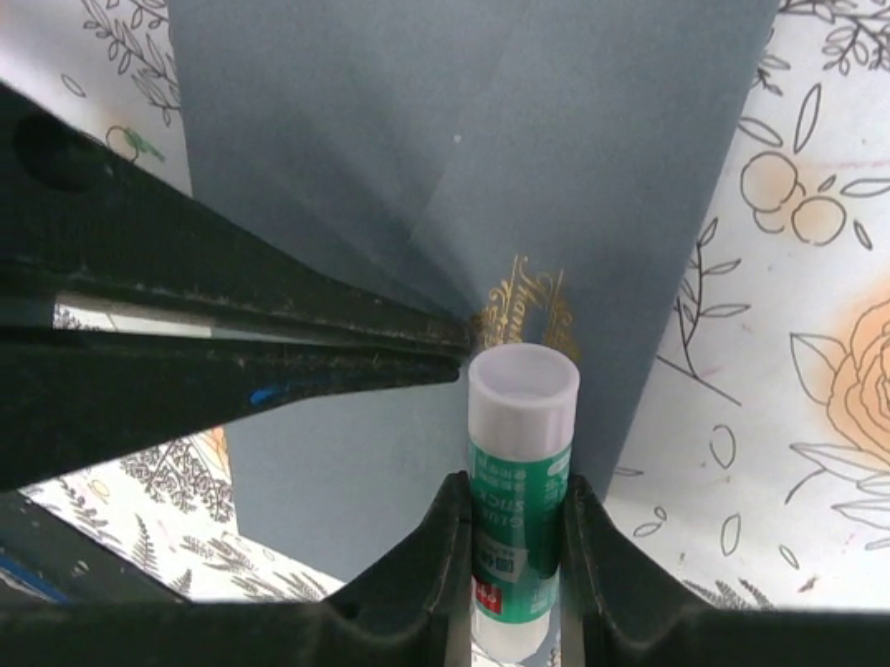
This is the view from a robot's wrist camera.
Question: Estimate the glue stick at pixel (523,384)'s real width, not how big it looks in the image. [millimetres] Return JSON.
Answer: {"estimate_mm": 17}

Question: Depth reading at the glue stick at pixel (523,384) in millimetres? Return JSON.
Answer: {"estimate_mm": 110}

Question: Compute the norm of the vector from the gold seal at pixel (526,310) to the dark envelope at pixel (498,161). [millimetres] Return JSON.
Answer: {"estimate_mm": 30}

